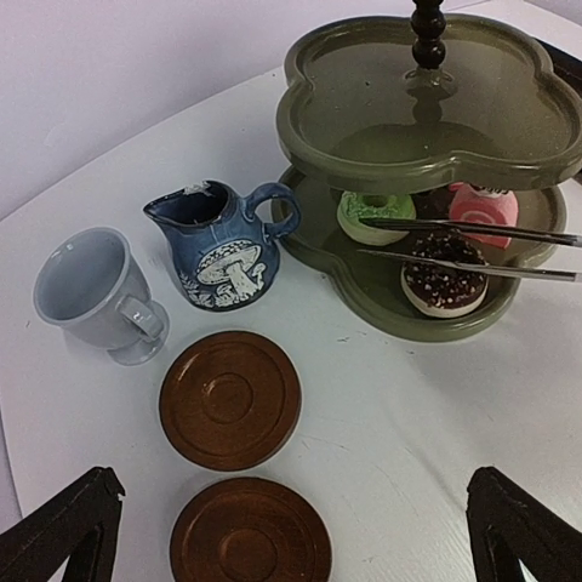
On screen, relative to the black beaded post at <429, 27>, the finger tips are lower.
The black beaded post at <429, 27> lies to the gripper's right.
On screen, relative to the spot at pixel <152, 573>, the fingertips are higher.
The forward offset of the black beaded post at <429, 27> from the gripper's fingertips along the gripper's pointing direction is 214 mm.
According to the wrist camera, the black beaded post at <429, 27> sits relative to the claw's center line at 144 mm up.
